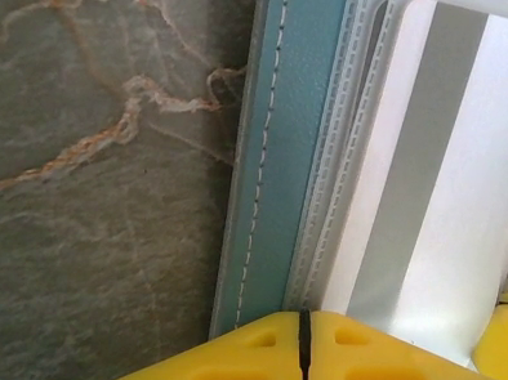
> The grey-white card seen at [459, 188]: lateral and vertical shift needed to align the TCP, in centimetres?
Right 3.0 centimeters, then up 2.2 centimeters
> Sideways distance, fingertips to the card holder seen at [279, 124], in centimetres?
Left 0.4 centimeters
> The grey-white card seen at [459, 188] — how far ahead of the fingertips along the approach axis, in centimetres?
About 1.8 centimeters
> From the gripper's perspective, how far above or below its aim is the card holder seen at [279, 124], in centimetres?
Up 4.2 centimeters
